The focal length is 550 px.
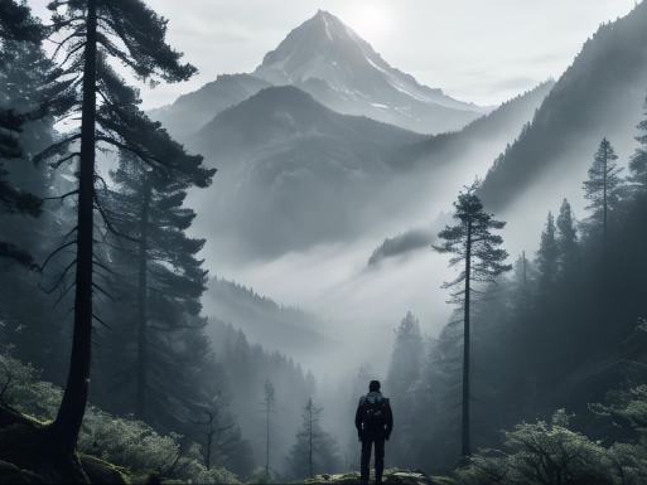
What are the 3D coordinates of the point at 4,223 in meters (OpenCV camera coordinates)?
(-17.85, -1.06, 30.28)

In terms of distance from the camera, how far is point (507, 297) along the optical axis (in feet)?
190

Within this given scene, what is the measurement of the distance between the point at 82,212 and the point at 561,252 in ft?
198

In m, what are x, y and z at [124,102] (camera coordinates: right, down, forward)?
(-4.65, -3.26, 12.68)

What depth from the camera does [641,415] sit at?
17017 millimetres

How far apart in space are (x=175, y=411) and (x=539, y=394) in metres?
37.6

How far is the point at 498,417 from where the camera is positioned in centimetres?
5276

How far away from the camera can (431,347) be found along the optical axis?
6687 cm

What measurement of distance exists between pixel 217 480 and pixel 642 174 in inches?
2493

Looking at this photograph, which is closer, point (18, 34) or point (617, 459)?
point (18, 34)

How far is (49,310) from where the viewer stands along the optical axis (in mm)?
31328

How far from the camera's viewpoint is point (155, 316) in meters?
28.2

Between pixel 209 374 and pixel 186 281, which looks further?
pixel 209 374

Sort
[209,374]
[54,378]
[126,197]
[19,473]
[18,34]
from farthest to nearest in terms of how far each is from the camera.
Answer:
[209,374], [54,378], [126,197], [18,34], [19,473]

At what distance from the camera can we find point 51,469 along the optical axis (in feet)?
32.0

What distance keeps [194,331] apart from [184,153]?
102 ft

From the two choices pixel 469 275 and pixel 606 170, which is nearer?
pixel 469 275

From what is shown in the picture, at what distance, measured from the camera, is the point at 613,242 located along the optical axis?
61.9 metres

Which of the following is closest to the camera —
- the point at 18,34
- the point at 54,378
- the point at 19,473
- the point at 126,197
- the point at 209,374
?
the point at 19,473

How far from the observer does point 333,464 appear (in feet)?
254

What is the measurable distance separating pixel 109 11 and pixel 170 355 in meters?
22.4

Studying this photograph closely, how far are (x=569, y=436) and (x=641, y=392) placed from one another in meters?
5.77

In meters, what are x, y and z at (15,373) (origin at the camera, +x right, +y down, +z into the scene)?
(-9.41, 4.01, 16.56)
